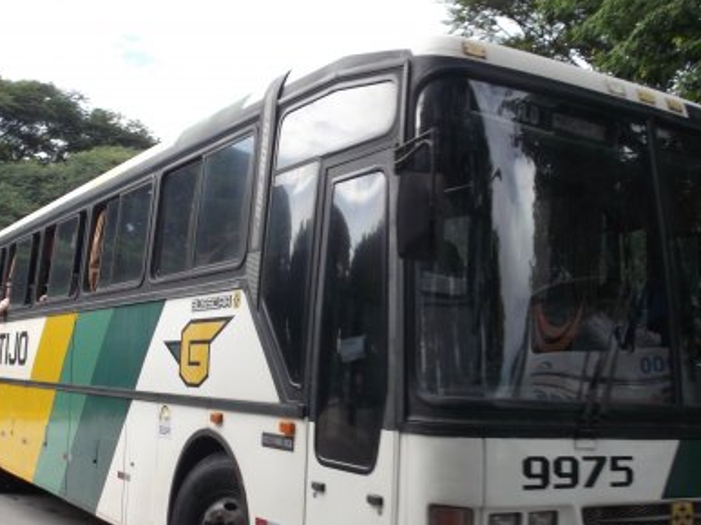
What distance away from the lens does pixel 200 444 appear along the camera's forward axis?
550cm

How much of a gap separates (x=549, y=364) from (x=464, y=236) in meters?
0.65

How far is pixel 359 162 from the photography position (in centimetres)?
423

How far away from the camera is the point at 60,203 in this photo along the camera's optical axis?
9.00 m

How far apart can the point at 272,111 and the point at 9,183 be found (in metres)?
25.5

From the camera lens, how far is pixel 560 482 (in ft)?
11.8

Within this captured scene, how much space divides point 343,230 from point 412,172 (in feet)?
2.34

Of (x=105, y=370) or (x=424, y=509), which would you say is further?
(x=105, y=370)

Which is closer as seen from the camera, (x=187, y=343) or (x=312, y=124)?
(x=312, y=124)

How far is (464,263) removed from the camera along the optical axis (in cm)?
369

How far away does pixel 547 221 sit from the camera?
12.8ft

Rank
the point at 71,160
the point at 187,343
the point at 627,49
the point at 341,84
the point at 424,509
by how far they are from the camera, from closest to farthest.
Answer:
the point at 424,509, the point at 341,84, the point at 187,343, the point at 627,49, the point at 71,160

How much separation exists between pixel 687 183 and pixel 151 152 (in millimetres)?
4114

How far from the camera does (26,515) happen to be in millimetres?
9366

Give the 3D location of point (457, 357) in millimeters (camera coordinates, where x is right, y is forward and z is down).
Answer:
(428, 3593, 381)

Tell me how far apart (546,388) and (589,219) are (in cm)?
84

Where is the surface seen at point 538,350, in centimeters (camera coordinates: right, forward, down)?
(78, 371, 37)

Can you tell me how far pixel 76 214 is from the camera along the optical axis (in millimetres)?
8369

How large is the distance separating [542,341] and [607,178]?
916 mm

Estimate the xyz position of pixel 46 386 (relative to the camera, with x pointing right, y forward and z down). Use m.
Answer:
(-2.81, 8.56, 1.16)

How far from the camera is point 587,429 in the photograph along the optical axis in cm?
368

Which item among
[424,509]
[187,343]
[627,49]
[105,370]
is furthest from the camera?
[627,49]
